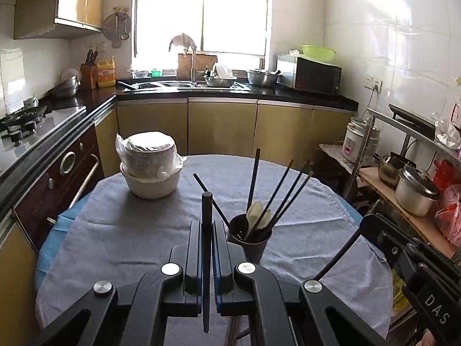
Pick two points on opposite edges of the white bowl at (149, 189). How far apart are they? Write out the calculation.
Real span ≈ 14.6 cm
Edge pixels: (125, 180), (178, 183)
Span in pixels = √((178 − 125)² + (183 − 180)²) = 53 px
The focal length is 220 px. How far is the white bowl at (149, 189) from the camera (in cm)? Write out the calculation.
Depth = focal length × real span / span in pixels = 220 × 14.6 / 53 = 60.6 cm
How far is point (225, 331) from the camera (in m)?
0.288
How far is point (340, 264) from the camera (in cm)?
39.2
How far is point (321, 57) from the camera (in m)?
1.323
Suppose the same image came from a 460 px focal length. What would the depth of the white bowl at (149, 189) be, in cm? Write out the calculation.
Depth = focal length × real span / span in pixels = 460 × 14.6 / 53 = 126.7 cm
